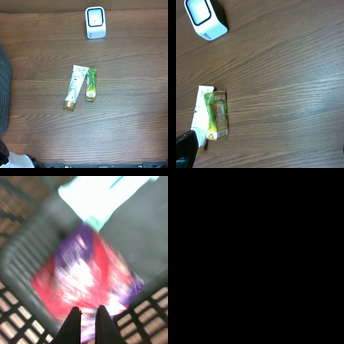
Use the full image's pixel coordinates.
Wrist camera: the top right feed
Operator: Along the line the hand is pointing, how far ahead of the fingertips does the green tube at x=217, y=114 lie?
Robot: Still 0.279 m.
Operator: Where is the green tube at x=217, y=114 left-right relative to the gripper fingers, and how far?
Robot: Just about 0.149 m to the left.
